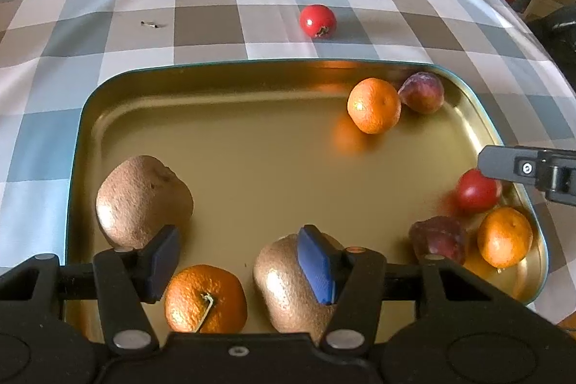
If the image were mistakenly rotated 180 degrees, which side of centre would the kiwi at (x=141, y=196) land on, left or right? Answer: Right.
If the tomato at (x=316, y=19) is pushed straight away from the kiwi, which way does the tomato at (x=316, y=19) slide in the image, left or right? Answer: Right.
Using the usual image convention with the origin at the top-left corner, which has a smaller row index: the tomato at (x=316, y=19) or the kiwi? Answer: The tomato.
